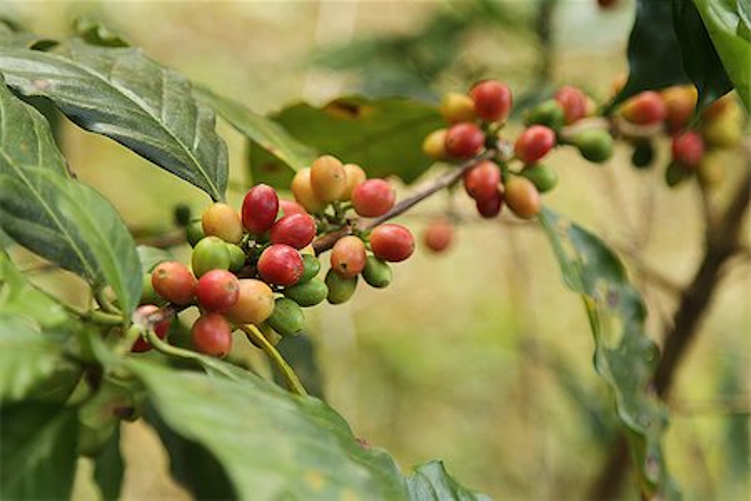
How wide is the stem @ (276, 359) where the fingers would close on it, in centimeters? Approx. 0.3 cm
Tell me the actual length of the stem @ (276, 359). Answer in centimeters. Approx. 2.5 cm
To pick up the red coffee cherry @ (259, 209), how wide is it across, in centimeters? Approx. 1.0 cm
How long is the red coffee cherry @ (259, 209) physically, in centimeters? Approx. 1.4 cm
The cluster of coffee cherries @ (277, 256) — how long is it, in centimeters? Approx. 8.1 cm
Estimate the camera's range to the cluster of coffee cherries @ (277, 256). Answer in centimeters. Approx. 47.5 cm
